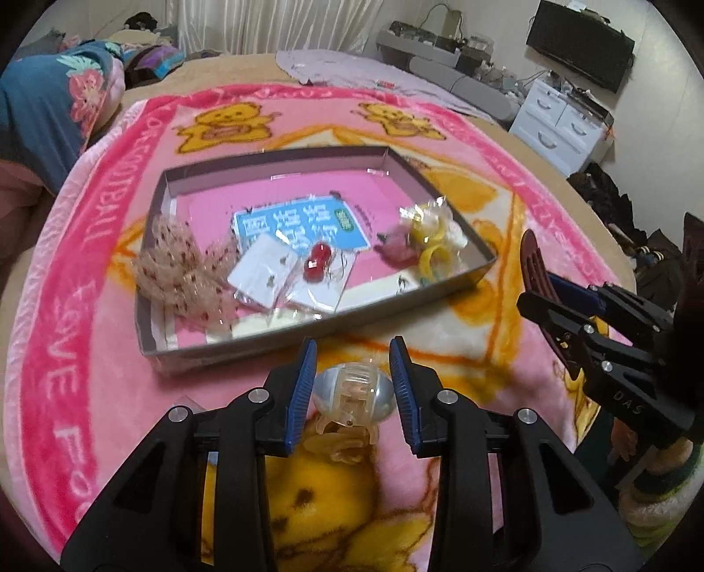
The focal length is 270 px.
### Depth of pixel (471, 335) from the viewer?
8.8in.

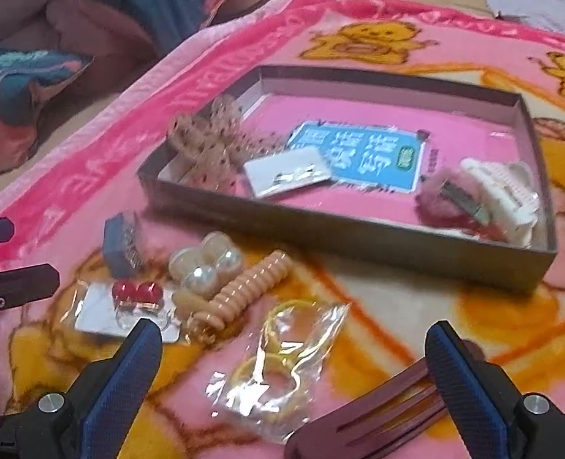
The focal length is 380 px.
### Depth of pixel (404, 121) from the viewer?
14.0in.

